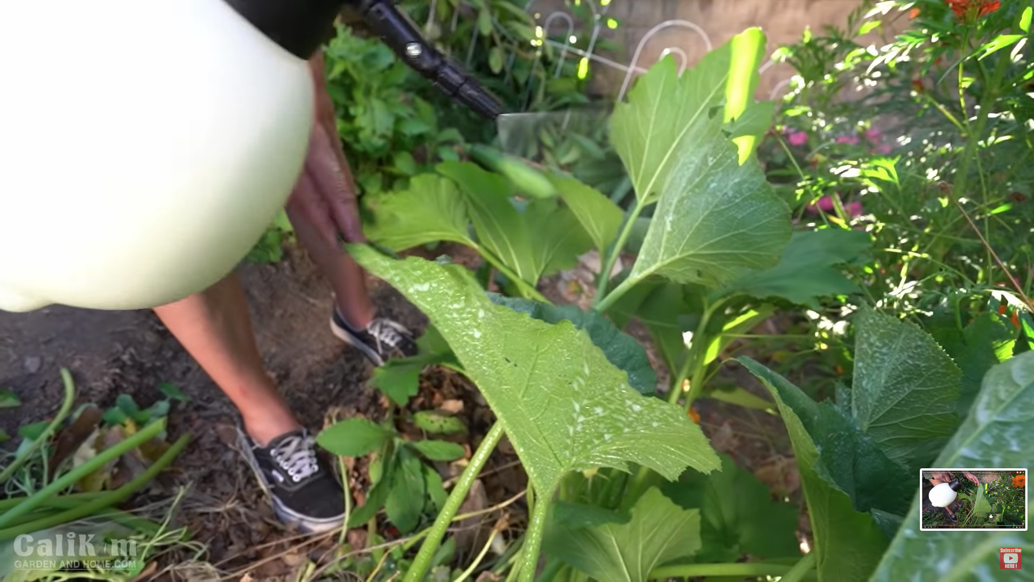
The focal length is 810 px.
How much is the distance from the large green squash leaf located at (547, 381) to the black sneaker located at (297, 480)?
around 74.0 cm
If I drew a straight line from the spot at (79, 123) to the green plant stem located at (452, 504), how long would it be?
around 42.1 cm
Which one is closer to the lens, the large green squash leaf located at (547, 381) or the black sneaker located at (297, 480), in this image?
the large green squash leaf
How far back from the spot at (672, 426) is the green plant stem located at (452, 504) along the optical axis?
around 14.3 cm
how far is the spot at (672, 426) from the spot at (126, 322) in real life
around 120.8 cm
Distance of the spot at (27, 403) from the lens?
around 130.8 cm
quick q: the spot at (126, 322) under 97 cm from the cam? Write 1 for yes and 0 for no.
0
